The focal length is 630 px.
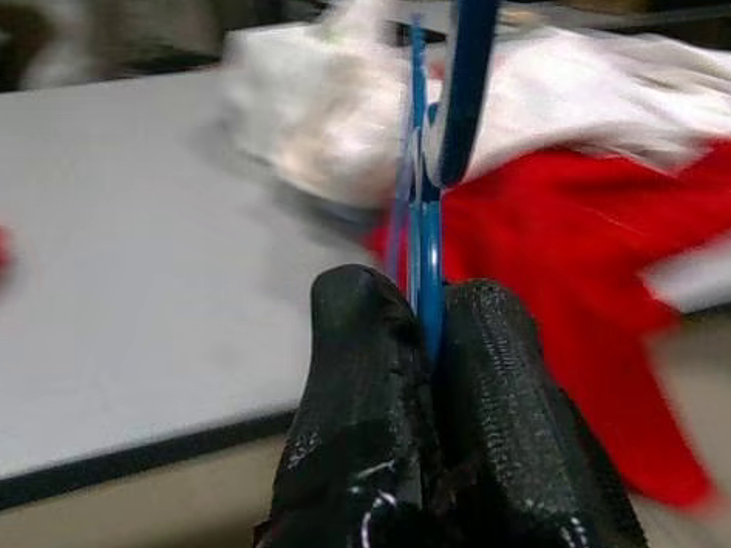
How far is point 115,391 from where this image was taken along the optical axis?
0.276m

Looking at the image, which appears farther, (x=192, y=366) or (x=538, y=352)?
(x=192, y=366)

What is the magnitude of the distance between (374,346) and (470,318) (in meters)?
0.014

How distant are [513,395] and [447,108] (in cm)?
3.1

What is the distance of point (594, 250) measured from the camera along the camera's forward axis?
0.308m

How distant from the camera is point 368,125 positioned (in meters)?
0.414

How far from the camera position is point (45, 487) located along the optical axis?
24.3cm

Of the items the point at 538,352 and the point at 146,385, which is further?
the point at 146,385

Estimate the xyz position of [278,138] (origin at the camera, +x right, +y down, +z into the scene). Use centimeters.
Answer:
(-6.4, -10.1, 46.2)

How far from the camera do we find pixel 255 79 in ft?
1.652

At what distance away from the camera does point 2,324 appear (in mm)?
323

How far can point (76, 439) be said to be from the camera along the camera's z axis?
0.252 meters

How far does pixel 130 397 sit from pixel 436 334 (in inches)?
8.89

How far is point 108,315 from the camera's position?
1.073ft

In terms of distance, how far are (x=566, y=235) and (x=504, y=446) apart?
0.272m

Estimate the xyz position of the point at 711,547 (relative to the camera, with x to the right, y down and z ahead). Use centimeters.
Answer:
(53.7, 42.4, 97.8)
